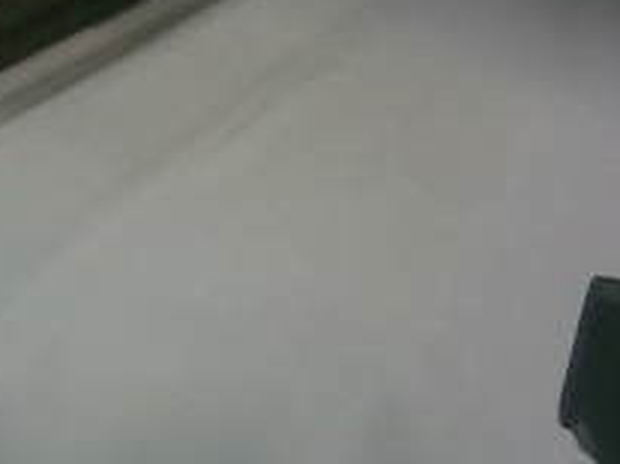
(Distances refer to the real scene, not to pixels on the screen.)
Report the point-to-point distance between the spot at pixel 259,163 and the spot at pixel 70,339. About 0.101 meters, straight-line.
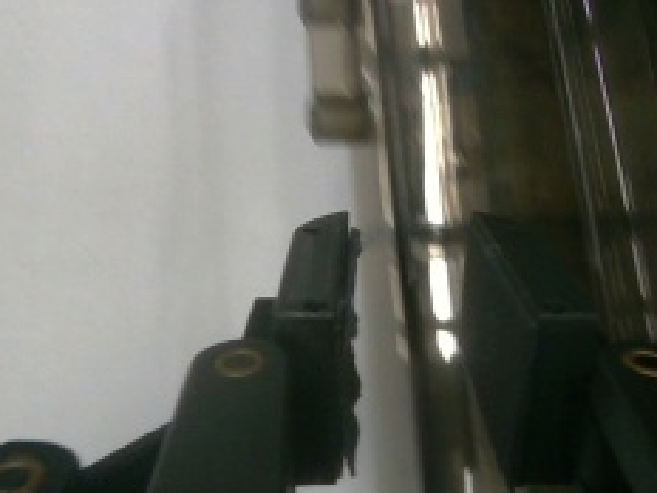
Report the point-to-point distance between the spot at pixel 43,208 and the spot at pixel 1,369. About 0.049 meters, straight-line.
